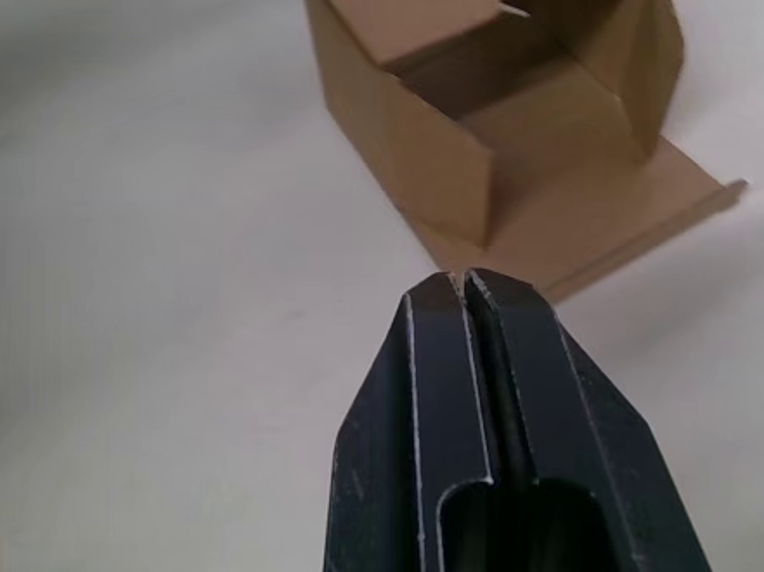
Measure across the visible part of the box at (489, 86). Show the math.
True span ≈ 12.1 cm
Opposite edges: (356, 146), (671, 6)
Apparent span = √((671 - 356)² + (146 - 6)²) = 345 px
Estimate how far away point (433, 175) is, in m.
0.23
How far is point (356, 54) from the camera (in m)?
0.23
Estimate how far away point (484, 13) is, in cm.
20.9
